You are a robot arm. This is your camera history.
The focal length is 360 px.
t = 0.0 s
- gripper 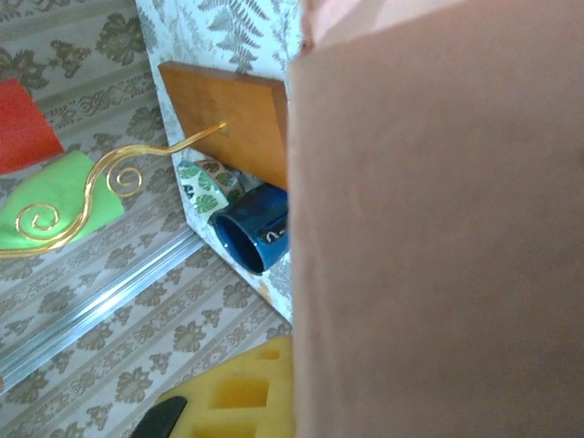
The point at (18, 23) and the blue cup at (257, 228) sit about 0.331 metres from each other.
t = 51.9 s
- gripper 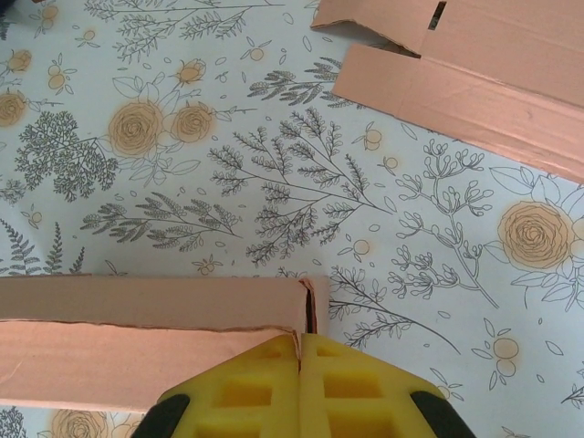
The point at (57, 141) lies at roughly 0.252 metres from the camera.
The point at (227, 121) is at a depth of 0.237 metres.
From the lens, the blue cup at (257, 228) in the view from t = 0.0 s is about 0.378 metres away.
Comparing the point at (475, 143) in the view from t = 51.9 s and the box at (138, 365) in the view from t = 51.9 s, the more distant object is the point at (475, 143) in the view from t = 51.9 s.
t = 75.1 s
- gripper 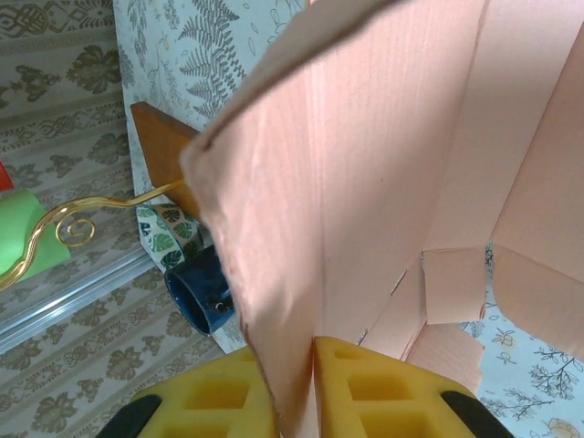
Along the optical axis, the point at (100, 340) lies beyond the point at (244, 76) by 0.453 metres.
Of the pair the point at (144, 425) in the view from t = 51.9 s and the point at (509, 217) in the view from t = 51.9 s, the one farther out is the point at (509, 217) in the view from t = 51.9 s.
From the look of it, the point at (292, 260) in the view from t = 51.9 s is 0.215 metres from the camera.
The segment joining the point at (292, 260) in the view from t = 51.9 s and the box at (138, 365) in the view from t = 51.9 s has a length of 0.120 metres.
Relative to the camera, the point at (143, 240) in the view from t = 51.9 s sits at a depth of 0.230 metres.
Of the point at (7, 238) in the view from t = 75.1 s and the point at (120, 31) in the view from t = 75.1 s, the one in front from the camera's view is the point at (7, 238) in the view from t = 75.1 s.
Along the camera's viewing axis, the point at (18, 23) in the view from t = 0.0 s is 0.372 metres out.
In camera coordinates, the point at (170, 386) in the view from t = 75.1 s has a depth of 0.067 metres.
